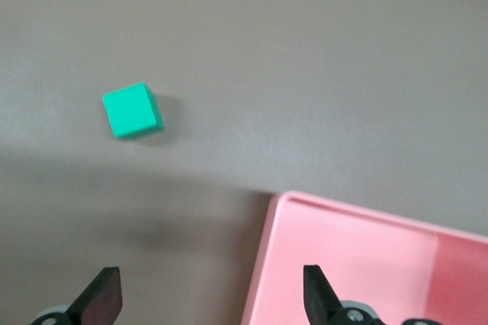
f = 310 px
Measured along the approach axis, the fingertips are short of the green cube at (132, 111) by 18.4 centimetres.
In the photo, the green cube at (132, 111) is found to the left of the gripper.
